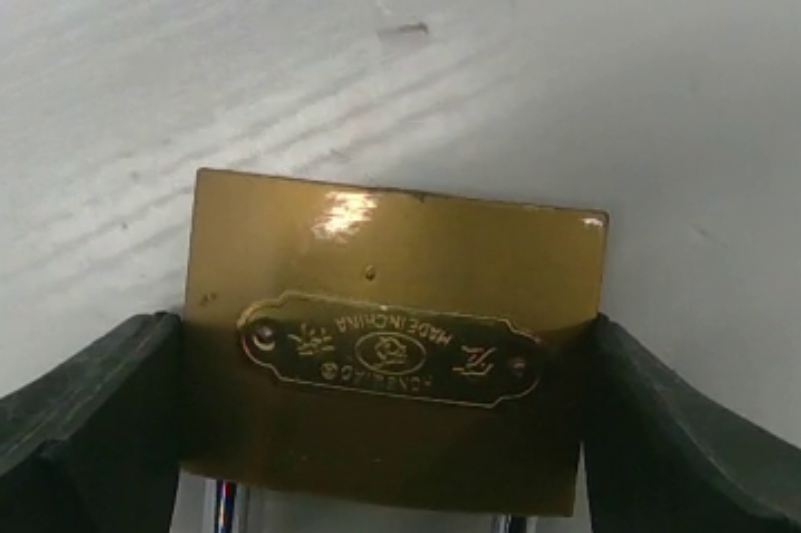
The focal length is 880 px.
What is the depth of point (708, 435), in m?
0.094
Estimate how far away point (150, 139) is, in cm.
15.3
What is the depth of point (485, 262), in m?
0.138
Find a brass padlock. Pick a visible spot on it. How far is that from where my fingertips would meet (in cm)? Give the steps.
Where the fingertips would meet: at (386, 333), depth ≈ 15.0 cm
Brass padlock: at (387, 335), depth ≈ 13.8 cm
Forward = object depth - fingertip depth = 13.8 - 15.0 = -1.2 cm
Right of the fingertips ≈ 0.0 cm
Down from the fingertips ≈ -0.1 cm
Distance = √(forward² + right² + down²) = √((-1.2)² + 0.0² + (-0.1)²) = 1.2 cm
